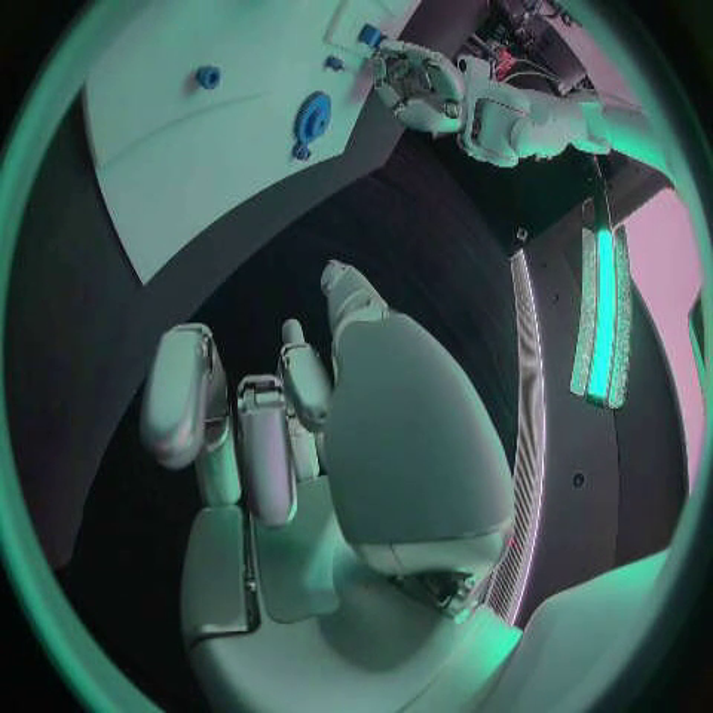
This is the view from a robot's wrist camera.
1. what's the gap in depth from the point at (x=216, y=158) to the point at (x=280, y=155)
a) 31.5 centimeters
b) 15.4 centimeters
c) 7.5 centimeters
c)
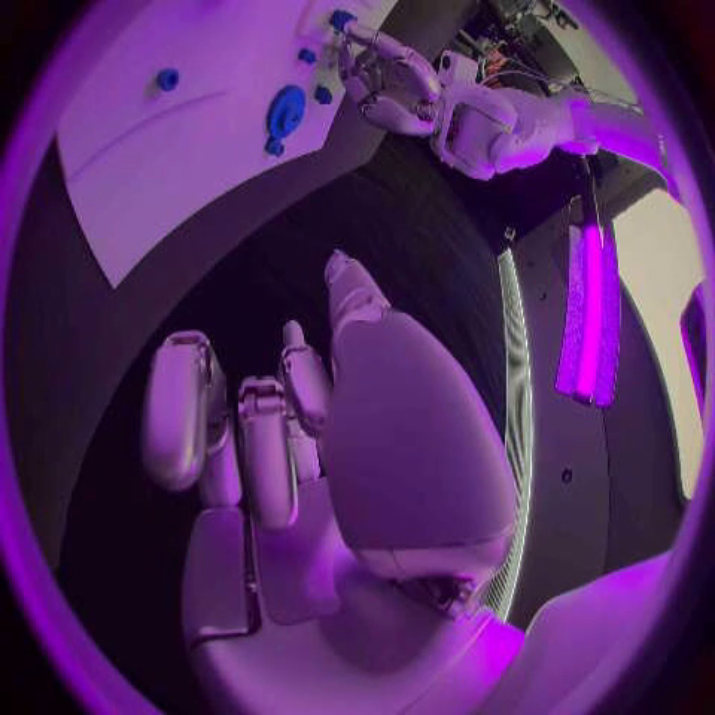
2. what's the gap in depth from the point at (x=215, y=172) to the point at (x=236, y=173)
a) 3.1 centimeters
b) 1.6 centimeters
a)
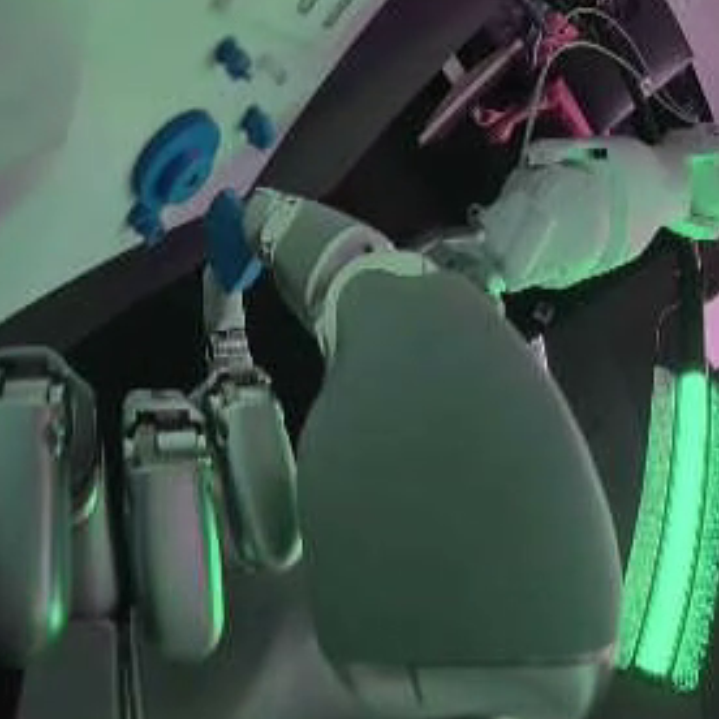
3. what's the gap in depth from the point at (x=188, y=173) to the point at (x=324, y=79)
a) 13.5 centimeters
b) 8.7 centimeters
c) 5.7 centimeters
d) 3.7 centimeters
b)
